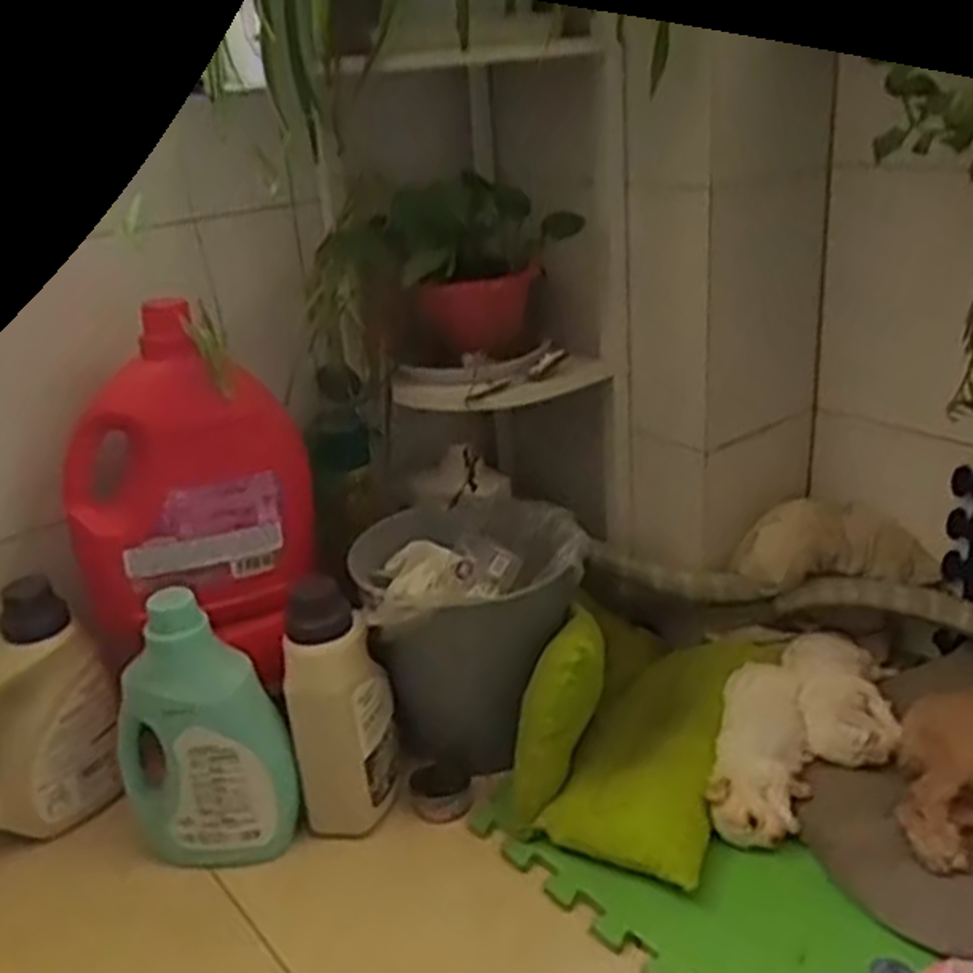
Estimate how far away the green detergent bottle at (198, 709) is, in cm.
99.8
